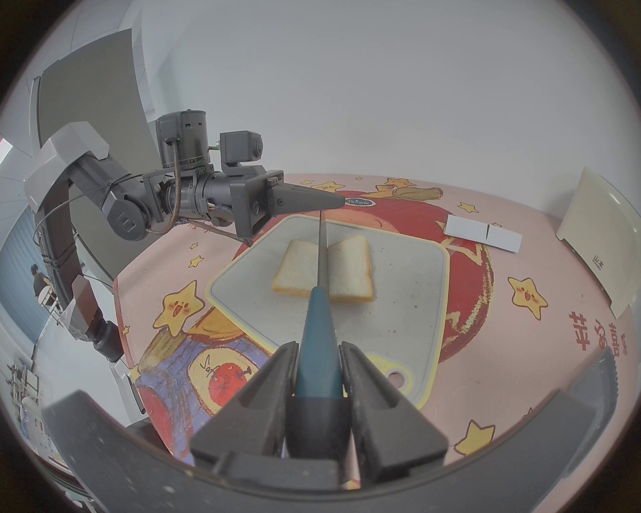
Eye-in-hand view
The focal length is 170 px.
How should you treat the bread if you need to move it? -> Grip it lightly by the crust edges, since it is soft and squashes easily.
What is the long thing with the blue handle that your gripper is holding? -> It looks like a knife with a blue handle and a narrow blade.
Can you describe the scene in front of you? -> A table covered with a pink cloth printed with yellow stars stands against a plain pale wall. Pieces of white bread rest on a cutting board in the middle, and another robot arm reaches in from the left. My own gripper is in the foreground, holding a tool over the bread.
Camera-to-pale cutting board at column 415, row 280 range (cm)? Roughly is fine. Say it as you would aloud. -> Seventeen centimetres
hey which is further back, the point at column 441, row 232 or the point at column 180, row 180 -> The point at column 441, row 232
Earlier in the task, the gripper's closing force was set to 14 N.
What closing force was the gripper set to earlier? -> The gripper's closing force was set to 14 N.
